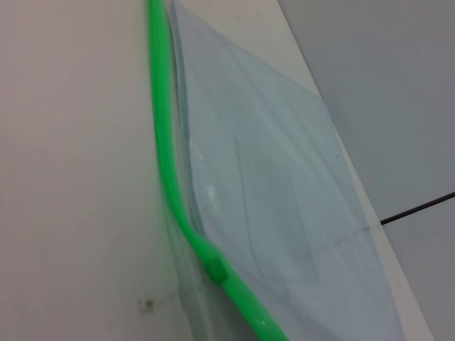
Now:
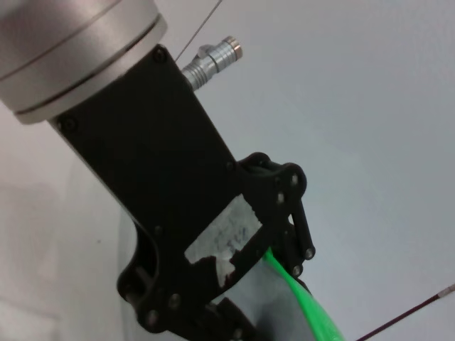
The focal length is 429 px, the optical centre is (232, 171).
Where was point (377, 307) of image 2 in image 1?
[435, 181]
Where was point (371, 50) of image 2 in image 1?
out of view
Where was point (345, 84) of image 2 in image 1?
out of view
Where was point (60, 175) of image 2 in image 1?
out of view
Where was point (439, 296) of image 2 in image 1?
out of view
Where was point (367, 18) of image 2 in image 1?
out of view
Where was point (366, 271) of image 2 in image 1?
[433, 142]
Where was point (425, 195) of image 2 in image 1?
out of view
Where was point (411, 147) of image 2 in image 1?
out of view
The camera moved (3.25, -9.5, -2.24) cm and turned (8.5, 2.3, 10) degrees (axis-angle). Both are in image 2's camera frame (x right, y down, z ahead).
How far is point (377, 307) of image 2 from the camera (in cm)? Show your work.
Match in image 1: (435, 181)
Lens distortion: small
With the camera's turn undone = (435, 181) rotated by (-8.5, -2.3, -10) degrees = (420, 210)
Parallax in y = 210 - 307 = -97 px
Pixels from centre = 210 - 171 = 39 px
Depth = (focal length * move down - pixels from centre * move ahead) / parallax = (429 * (-9.5) - 39 * (-2.24)) / (-97) = (-4075.5 - (-87.36)) / (-97) = -3988.14 / (-97) = 41.1 cm
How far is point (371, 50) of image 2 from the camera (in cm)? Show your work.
Match in image 1: out of view, so can't triangulate
Estimated depth: about 43.2 cm
